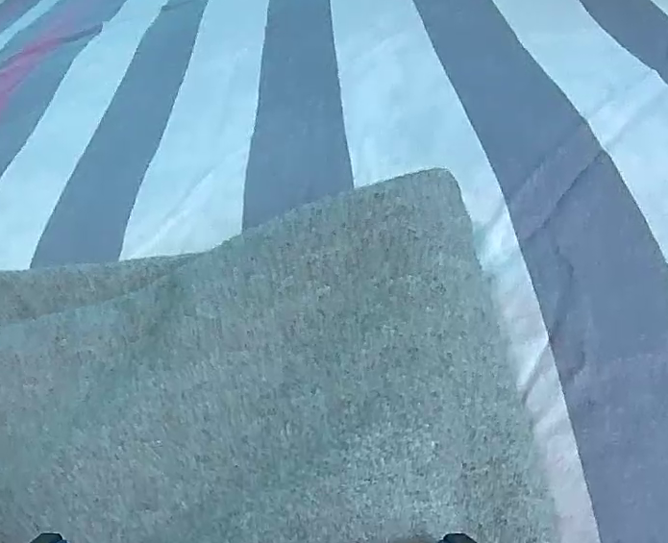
Which is farther from the spot the photo was taken from, the surface at [448, 483] or the surface at [306, 158]?
(a) the surface at [306, 158] (b) the surface at [448, 483]
a
For this image, determine the depth of the surface at [308, 170].
(a) 0.308 meters (b) 0.657 meters (c) 1.403 meters
a
From the camera, how far is the surface at [478, 387]?
(a) 0.109 meters (b) 0.158 meters (c) 0.075 meters
b
Taking depth into account, what's the distance between the surface at [223, 78] and the surface at [226, 63]?
(a) 0.012 meters (b) 0.043 meters (c) 0.022 meters (d) 0.081 meters
c
Measured from the camera, is the surface at [223, 78] farther than the surface at [384, 509]?
(a) No (b) Yes
b
Distance, the surface at [478, 387] to the surface at [308, 170]?
(a) 0.278 meters (b) 0.171 meters
b
